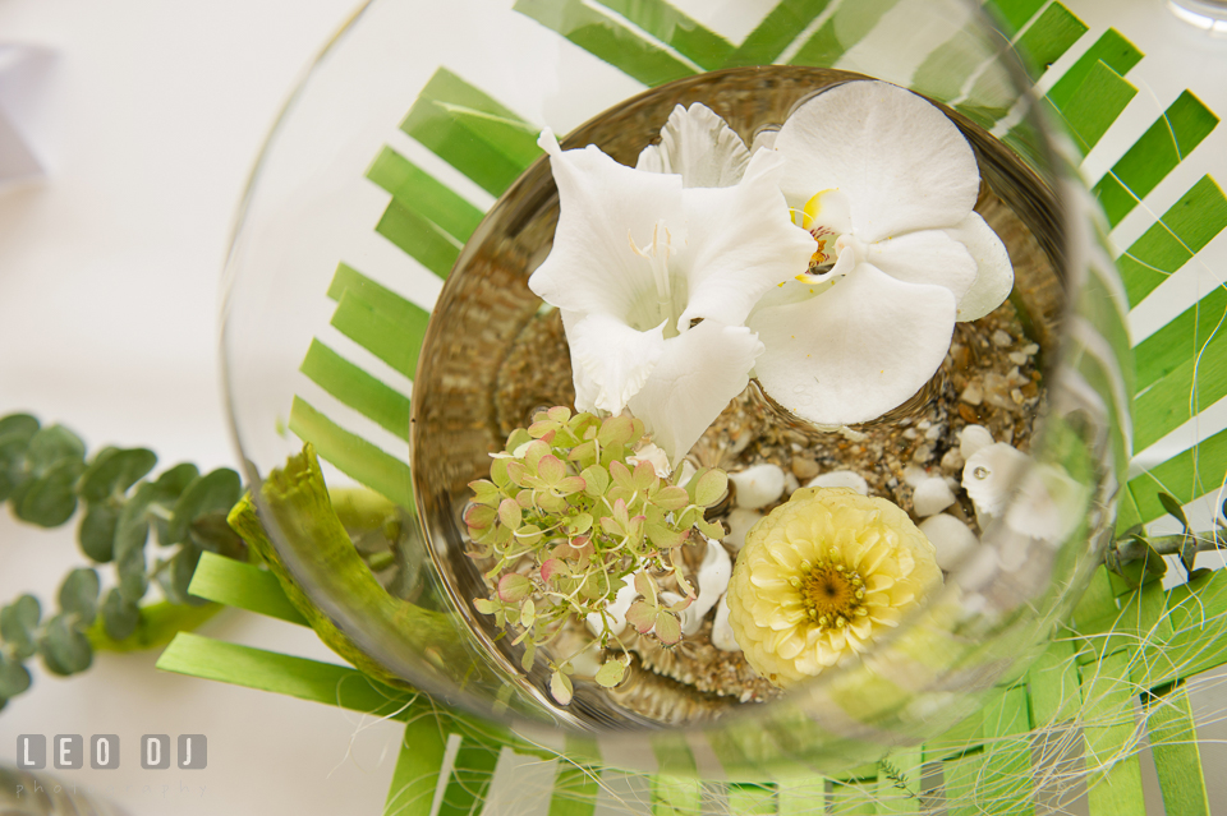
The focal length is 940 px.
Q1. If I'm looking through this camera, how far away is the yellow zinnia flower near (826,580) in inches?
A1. 9.6

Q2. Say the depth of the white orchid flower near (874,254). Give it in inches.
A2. 10.2

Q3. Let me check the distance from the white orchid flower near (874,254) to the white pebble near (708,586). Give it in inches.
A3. 4.3

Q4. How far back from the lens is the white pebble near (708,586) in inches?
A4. 11.2

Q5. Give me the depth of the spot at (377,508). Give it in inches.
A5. 11.8

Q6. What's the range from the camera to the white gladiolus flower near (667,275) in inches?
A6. 10.1

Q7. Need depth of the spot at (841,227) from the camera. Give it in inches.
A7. 10.1

